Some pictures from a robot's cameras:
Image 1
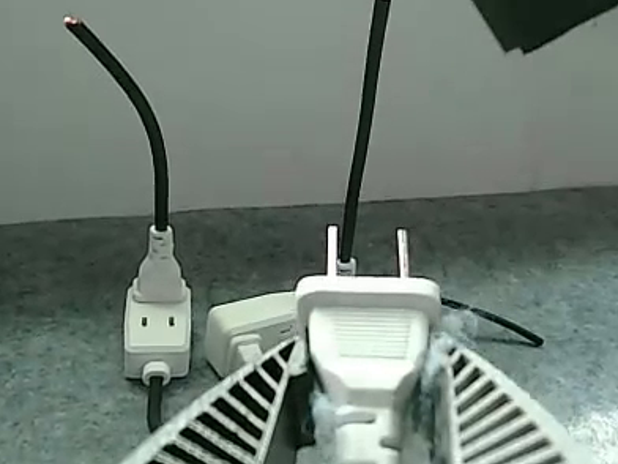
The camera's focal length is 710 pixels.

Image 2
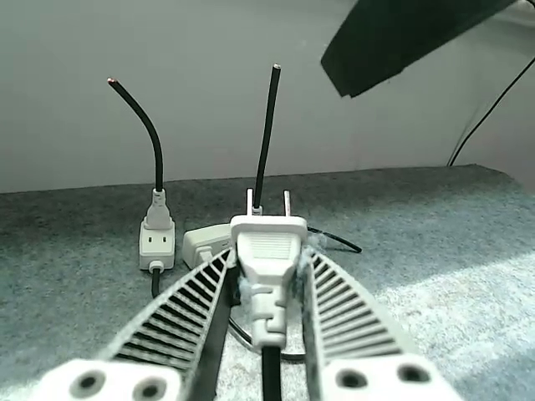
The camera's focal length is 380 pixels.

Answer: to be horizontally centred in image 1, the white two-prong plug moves right.
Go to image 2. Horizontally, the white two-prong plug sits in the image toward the left.
